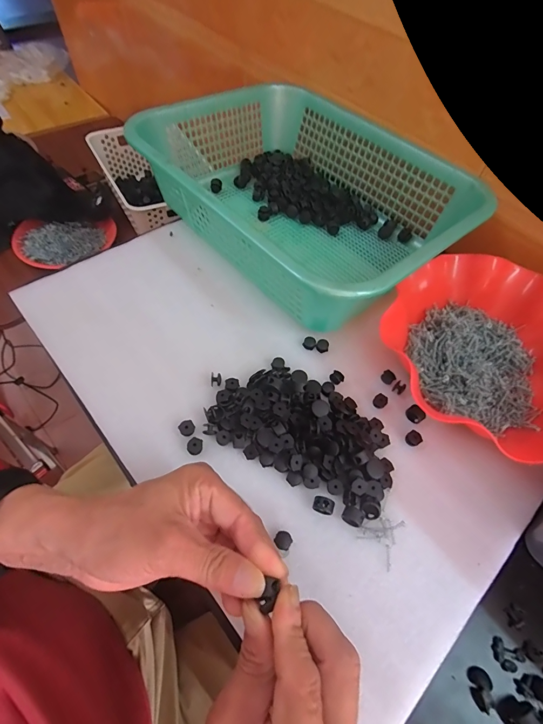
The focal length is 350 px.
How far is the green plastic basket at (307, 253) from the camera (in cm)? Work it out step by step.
Opposite edges: (143, 110), (368, 307)
Physical span ≈ 37.6 cm
Apparent span = sqrt((368 - 143)^2 + (307 - 110)^2) = 299 px
Depth = focal length * physical span / apparent span = 350 * 37.6 / 299 = 44.0 cm
